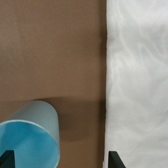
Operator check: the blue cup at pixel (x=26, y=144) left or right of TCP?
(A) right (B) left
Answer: B
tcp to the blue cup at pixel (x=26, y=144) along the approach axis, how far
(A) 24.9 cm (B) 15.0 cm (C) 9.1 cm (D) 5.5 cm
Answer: D
